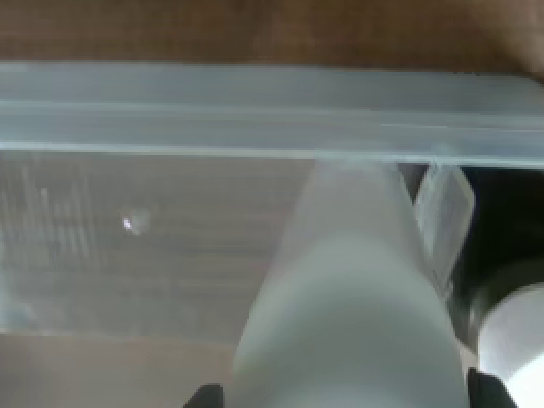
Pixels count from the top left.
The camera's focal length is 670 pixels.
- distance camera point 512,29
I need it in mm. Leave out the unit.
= 212
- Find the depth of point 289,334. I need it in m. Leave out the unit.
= 0.098
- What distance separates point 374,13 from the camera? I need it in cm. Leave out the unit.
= 21.5
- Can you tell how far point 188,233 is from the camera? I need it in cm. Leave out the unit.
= 25.7
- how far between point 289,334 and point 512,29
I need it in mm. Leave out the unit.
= 156
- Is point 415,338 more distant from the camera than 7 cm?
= yep
